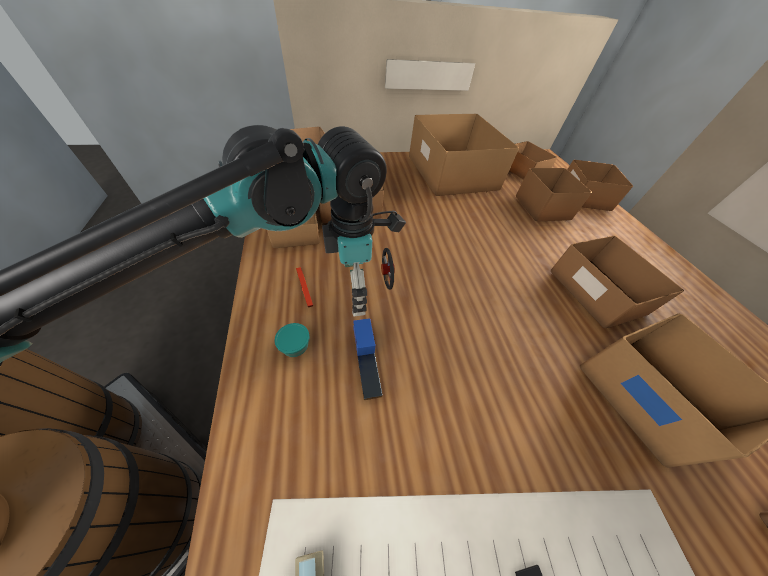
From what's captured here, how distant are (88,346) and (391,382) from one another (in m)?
1.82

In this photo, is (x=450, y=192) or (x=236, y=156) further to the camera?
(x=450, y=192)

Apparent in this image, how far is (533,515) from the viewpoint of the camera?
58.7cm

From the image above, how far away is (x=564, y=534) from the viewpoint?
1.873ft

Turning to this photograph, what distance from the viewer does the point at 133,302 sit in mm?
1698

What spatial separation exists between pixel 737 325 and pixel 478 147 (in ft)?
4.35

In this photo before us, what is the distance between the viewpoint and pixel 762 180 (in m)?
1.19

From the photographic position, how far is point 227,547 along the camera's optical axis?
0.53 metres

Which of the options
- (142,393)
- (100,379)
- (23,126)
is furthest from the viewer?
(23,126)

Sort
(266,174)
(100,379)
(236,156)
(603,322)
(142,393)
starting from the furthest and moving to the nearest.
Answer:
(100,379), (142,393), (603,322), (236,156), (266,174)

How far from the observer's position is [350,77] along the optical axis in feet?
4.93

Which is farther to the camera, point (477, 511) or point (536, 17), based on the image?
point (536, 17)

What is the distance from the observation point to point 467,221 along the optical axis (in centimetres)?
124.8

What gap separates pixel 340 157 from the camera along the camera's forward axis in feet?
1.02

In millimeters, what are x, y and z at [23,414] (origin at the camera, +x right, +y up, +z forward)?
(-956, -335, 719)

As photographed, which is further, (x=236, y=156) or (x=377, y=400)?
(x=377, y=400)

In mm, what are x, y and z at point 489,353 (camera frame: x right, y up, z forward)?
(323, -200, 830)

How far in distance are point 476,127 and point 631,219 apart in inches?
36.75

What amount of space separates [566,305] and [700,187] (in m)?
1.21

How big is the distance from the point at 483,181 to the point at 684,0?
1.85 metres

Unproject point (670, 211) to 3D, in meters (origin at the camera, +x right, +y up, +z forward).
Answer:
(1.615, 0.431, 1.529)

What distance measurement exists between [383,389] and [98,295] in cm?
60.4

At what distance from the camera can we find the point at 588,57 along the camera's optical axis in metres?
1.66
